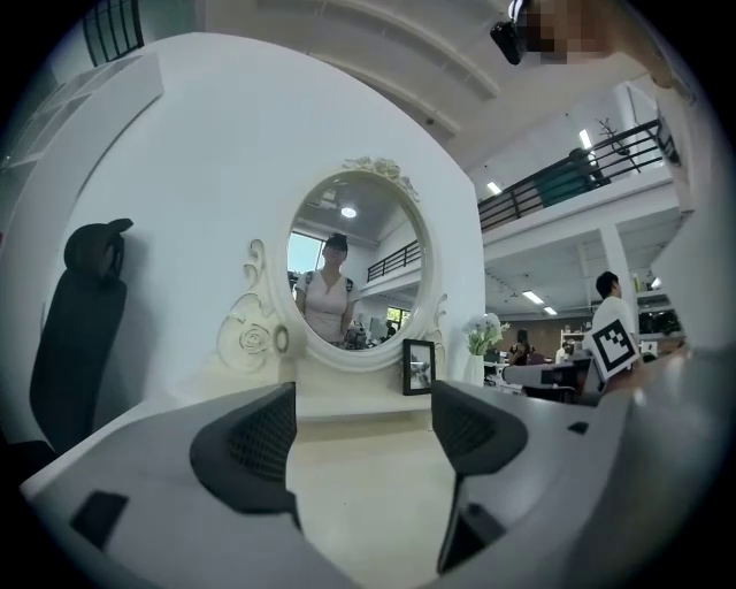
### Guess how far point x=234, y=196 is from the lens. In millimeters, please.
The photo places point x=234, y=196 at a depth of 364mm.

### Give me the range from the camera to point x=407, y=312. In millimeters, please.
Measured from the camera, point x=407, y=312 is 562mm away.

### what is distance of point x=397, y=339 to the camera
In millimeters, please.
The distance between the camera and point x=397, y=339 comes out to 506mm.

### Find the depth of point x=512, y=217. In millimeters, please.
Point x=512, y=217 has a depth from the camera of 2344mm.

